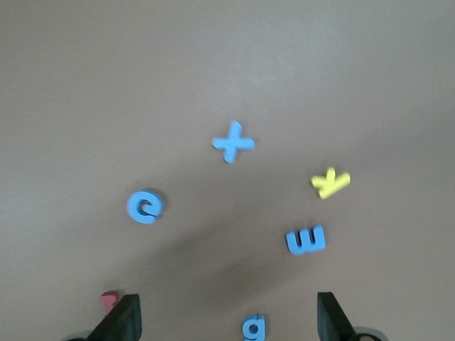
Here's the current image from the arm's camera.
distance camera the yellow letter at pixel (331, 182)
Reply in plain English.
0.288 meters from the camera.
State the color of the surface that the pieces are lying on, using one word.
Gray
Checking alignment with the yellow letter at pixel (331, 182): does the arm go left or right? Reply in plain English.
Right.
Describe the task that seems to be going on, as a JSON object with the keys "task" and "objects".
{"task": "picking up or arranging pieces", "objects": "colorful toy letters"}
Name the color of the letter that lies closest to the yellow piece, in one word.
Blue
